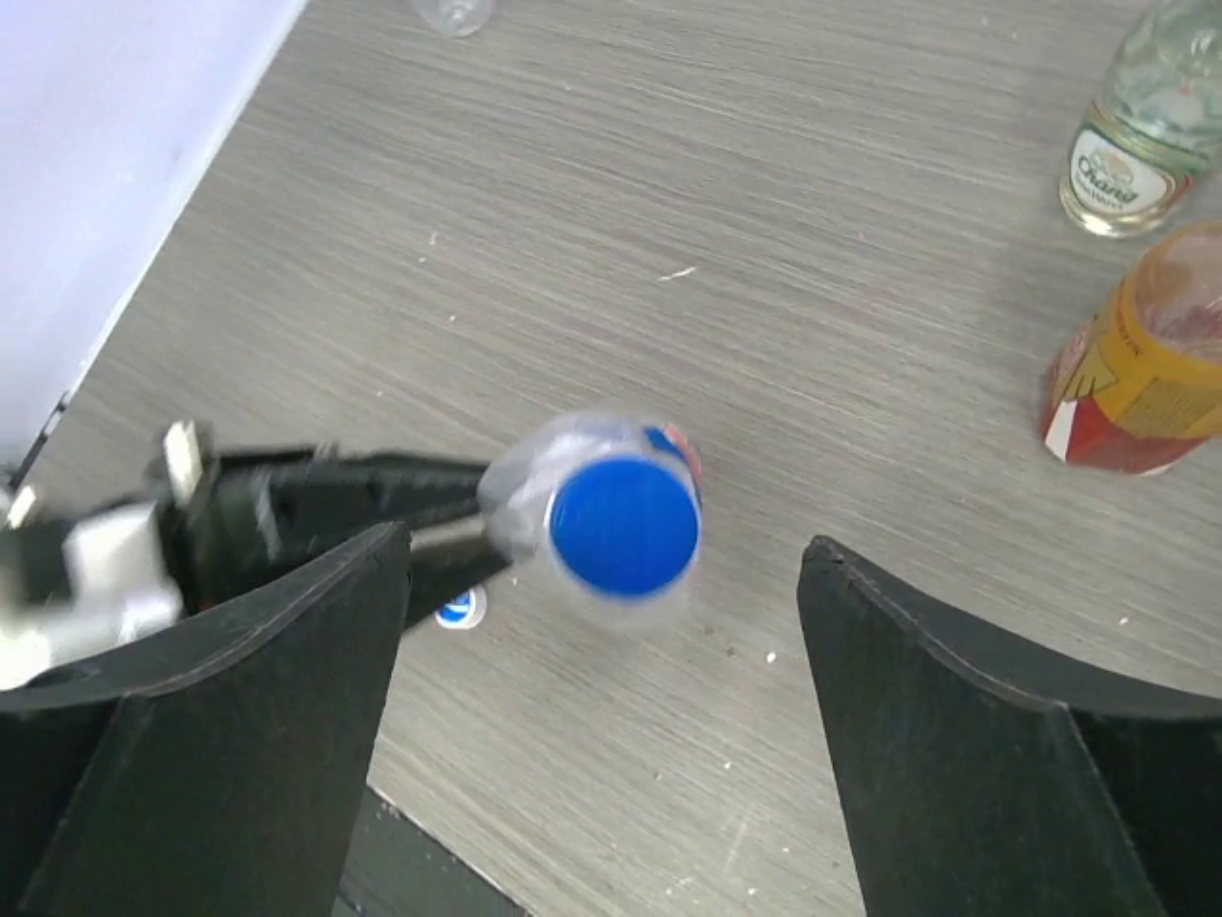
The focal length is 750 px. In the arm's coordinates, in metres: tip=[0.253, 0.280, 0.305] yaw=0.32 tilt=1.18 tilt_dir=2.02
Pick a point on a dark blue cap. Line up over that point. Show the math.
Dark blue cap: pixel (621, 522)
Spot straight below the gripper: (602, 549)
Offset right in the image ≈ 0.004 m
Offset up in the image ≈ 0.006 m
Image right, in the arm's axes = (cos(yaw), sin(yaw)) = (cos(0.32), sin(0.32)) = (0.949, 0.315)
Image up, in the arm's axes = (-sin(yaw), cos(yaw)) = (-0.315, 0.949)
Move = offset right × image right + offset up × image up = 0.004 × (0.949, 0.315) + 0.006 × (-0.315, 0.949) = (0.002, 0.007) m
Target = tip + move = (0.253, 0.280) + (0.002, 0.007) = (0.255, 0.287) m
Length of the move = √(0.002² + 0.007²) = 0.007 m
Already lined up (within 0.02 m)? 0.007 < 0.02, so yes
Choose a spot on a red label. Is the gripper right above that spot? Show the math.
Red label: pixel (1123, 440)
Spot straight below the gripper: (602, 549)
Offset right in the image ≈ 0.173 m
Offset up in the image ≈ 0.077 m
Image right, in the arm's axes = (cos(yaw), sin(yaw)) = (cos(0.32), sin(0.32)) = (0.949, 0.315)
Image up, in the arm's axes = (-sin(yaw), cos(yaw)) = (-0.315, 0.949)
Move = offset right × image right + offset up × image up = 0.173 × (0.949, 0.315) + 0.077 × (-0.315, 0.949) = (0.140, 0.128) m
Target = tip + move = (0.253, 0.280) + (0.140, 0.128) = (0.393, 0.408) m
Length of the move = √(0.140² + 0.128²) = 0.190 m
Lined up (within 0.02 m)? 0.190 ≥ 0.02, so no
